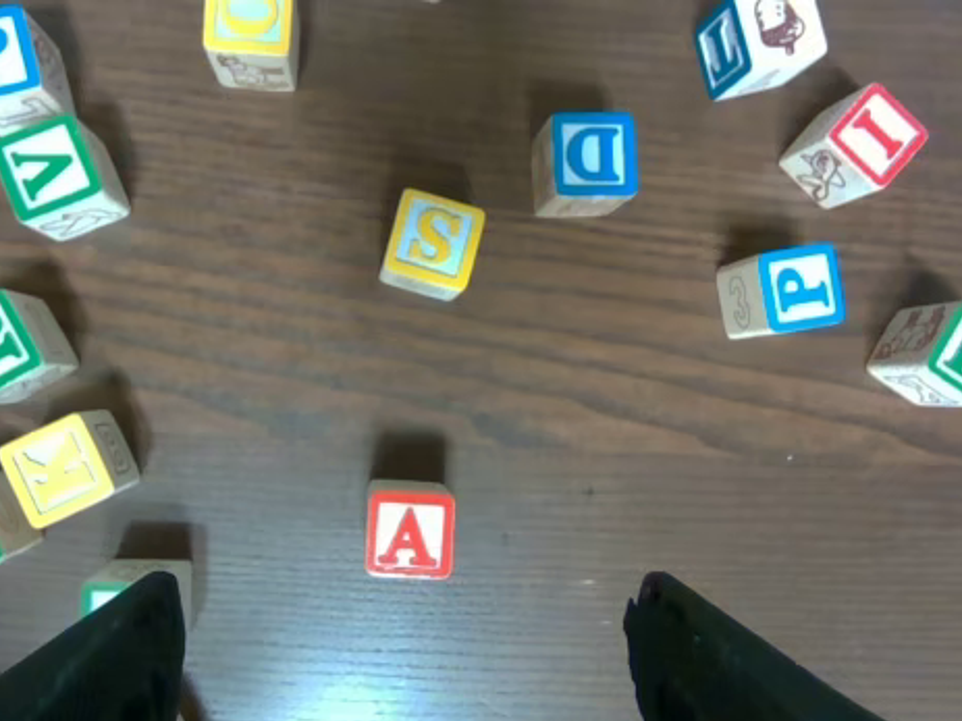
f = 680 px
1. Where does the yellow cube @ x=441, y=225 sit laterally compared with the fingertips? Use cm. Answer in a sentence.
For the fingers to line up with the yellow cube @ x=441, y=225, the hand should shift 1.4 cm to the right.
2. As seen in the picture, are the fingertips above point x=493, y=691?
Yes.
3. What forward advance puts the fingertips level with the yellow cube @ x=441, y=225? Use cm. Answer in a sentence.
The approach-axis offset between the TCP and the yellow cube @ x=441, y=225 is 16.2 cm.
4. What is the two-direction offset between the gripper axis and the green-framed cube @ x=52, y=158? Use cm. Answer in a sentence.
The alignment correction needed for the green-framed cube @ x=52, y=158 in the gripper's frame is 11.7 cm to the left and 3.8 cm up.
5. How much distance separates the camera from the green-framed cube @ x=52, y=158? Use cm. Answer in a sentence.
Seen from the camera, the green-framed cube @ x=52, y=158 lies at a depth of 22.5 cm.
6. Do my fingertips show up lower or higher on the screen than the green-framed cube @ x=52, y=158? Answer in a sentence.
The fingertips are lower in the image.
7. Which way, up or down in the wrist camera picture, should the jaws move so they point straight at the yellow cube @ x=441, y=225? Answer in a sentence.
Aiming the end effector at the yellow cube @ x=441, y=225 requires, in the camera image, a move up.
